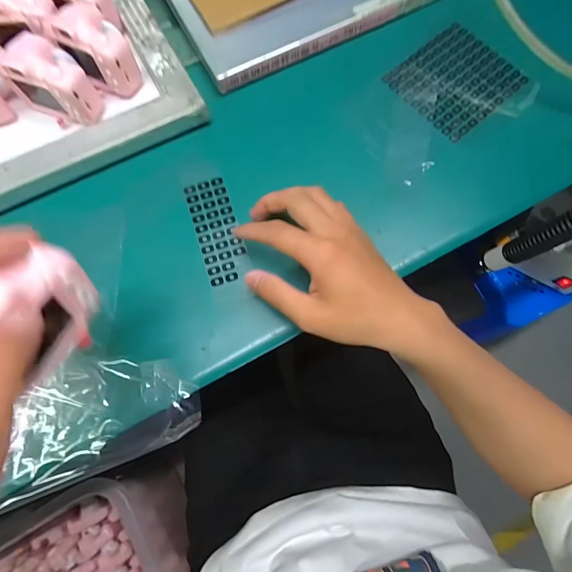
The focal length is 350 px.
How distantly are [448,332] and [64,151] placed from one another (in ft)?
1.191

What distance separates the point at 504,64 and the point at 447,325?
0.306m

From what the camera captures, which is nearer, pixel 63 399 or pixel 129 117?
pixel 63 399

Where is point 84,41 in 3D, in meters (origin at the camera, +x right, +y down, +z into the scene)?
(-0.177, -0.214, 0.309)

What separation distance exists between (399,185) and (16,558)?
977 mm

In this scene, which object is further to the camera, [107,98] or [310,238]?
[107,98]

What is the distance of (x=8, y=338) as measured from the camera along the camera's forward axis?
148 mm

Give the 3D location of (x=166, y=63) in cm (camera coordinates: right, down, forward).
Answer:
(-11.6, -21.7, 34.2)

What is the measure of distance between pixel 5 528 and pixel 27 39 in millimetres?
705

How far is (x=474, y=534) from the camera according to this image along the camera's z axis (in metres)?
0.372

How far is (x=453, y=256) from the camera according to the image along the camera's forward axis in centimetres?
69.3

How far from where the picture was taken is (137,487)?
2.404 ft

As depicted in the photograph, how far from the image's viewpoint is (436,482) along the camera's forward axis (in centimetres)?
47.4

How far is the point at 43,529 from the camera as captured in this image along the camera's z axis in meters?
0.701

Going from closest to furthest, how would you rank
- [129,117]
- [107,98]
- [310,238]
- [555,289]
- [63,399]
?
[310,238]
[63,399]
[129,117]
[107,98]
[555,289]

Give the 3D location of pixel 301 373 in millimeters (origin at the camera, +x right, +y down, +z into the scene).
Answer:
(27, 146, 577)

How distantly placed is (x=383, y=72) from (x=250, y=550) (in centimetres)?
51.6

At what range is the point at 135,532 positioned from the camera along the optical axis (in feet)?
1.899

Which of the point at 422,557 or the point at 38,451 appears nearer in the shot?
the point at 38,451

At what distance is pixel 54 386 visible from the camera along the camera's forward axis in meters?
0.276

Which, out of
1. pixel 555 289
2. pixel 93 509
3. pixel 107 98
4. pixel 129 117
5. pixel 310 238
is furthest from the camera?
pixel 93 509

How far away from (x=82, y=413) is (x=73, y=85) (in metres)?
0.280

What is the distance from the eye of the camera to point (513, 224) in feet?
1.947
